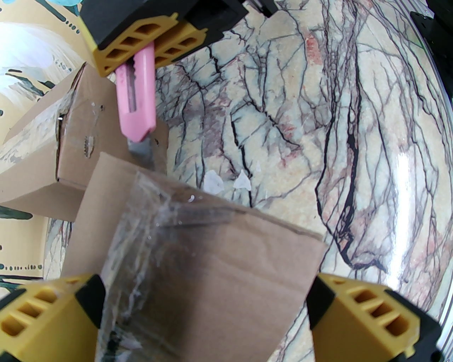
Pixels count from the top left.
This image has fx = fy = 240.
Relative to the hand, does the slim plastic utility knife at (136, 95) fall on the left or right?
left
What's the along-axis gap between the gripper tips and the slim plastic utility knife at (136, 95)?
around 62 mm
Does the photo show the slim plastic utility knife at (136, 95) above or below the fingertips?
above
